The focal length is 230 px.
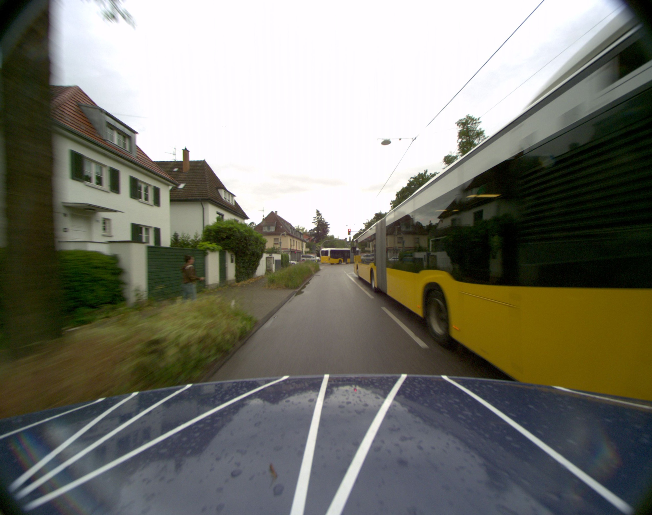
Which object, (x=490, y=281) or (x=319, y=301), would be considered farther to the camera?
(x=319, y=301)

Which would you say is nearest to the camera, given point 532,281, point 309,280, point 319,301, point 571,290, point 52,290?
point 571,290

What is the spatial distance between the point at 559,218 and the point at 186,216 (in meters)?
25.5

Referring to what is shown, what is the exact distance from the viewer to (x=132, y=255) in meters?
6.39

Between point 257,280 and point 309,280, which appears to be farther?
point 309,280

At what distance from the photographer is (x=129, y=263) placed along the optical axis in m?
6.31

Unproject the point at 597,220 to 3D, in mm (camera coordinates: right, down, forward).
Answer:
(1793, -260, 1517)

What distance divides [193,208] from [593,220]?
26.6 m

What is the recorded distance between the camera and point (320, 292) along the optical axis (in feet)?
35.8

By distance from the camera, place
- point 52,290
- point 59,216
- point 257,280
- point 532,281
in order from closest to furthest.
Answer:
point 532,281, point 52,290, point 59,216, point 257,280

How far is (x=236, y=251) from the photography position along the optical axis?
12362 mm

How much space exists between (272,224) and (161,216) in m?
41.1

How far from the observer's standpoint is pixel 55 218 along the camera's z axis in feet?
32.1

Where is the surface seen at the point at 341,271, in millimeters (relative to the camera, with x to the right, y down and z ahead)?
(1587, 1263, 25847)

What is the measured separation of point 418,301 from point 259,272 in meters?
14.9

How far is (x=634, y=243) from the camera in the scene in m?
1.29

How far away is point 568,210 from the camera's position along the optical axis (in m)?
1.76

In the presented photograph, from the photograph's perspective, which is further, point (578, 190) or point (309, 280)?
point (309, 280)

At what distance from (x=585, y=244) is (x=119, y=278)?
8.60 meters

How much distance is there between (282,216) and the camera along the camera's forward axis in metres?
68.3

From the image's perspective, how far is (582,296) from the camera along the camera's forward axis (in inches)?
59.8

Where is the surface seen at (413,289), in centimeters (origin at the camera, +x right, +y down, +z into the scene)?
(177, 60, 471)

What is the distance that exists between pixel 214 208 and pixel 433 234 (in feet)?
69.9
